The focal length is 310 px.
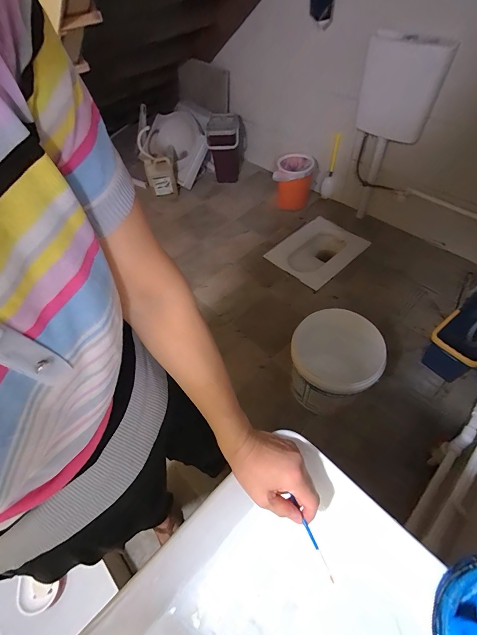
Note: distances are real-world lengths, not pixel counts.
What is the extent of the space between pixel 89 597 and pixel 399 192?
2.05m

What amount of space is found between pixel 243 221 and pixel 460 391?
1.58 metres

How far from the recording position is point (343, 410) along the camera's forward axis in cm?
122.8

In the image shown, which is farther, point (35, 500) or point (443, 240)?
point (443, 240)

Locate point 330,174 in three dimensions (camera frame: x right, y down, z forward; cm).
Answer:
(56.8, -88.7, 192.5)

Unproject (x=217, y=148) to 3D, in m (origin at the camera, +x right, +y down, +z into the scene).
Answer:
(-0.140, -1.152, 2.116)

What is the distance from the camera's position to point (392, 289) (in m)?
1.64

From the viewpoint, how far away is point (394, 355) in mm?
1436

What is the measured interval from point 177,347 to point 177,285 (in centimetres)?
7.1

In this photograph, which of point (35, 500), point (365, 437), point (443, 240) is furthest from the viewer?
point (443, 240)

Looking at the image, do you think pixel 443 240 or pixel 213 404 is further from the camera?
pixel 443 240

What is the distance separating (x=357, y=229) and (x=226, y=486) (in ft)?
6.12

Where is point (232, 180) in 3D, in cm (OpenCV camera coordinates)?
(-4.8, -101.1, 228.5)

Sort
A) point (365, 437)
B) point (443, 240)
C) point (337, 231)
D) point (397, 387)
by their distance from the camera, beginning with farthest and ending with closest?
point (337, 231) → point (443, 240) → point (397, 387) → point (365, 437)

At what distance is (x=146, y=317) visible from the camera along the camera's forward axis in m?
0.32

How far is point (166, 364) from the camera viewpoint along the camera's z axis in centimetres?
36.4

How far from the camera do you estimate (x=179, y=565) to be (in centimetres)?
37.8

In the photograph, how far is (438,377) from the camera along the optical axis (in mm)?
1268

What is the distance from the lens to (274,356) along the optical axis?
143.0cm

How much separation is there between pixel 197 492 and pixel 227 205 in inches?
70.94

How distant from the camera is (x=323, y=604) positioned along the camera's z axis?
0.40m

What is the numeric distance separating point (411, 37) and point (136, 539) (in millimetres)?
2099

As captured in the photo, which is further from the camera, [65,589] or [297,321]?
[297,321]
